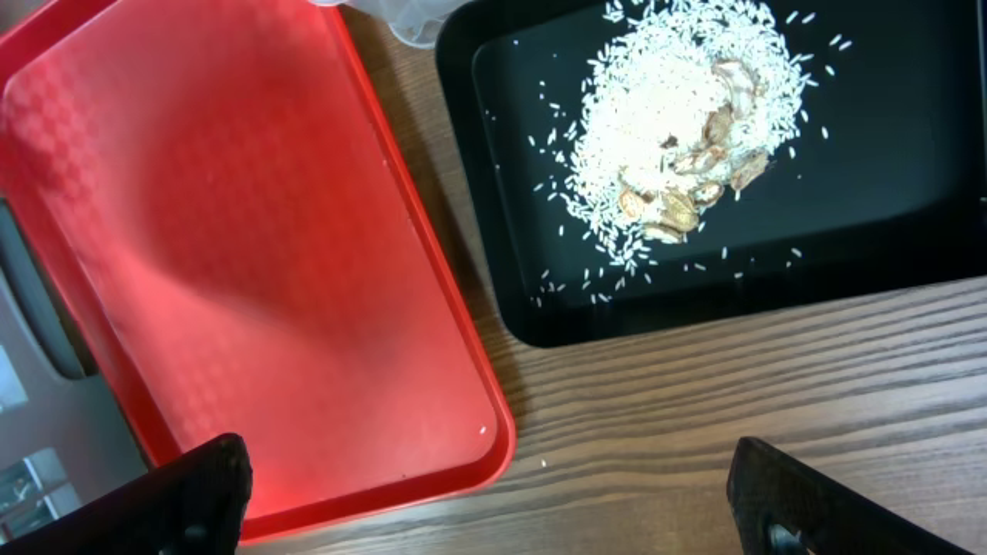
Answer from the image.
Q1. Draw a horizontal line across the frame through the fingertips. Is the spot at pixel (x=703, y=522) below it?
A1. Yes.

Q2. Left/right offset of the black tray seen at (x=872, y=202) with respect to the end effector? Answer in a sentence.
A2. The lateral offset of the black tray seen at (x=872, y=202) from the gripper fingertips is 8 inches to the right.

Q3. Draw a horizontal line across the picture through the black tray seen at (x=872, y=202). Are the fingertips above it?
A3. No.

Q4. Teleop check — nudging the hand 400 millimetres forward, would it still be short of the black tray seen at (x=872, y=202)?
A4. no

